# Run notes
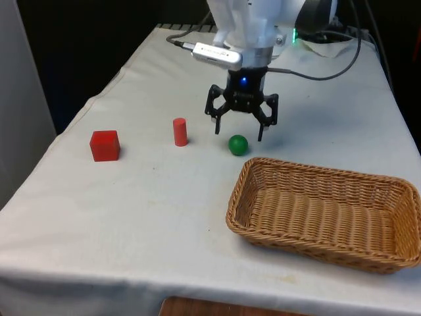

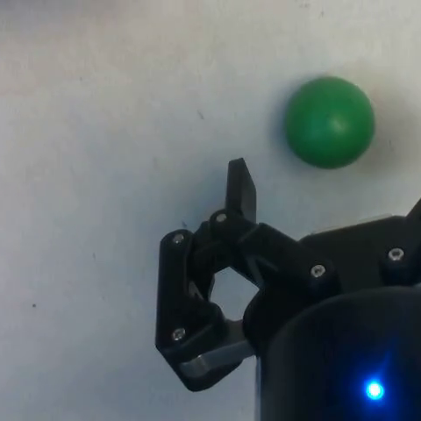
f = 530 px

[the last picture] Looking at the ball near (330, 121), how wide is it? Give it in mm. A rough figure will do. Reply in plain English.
43 millimeters, roughly.

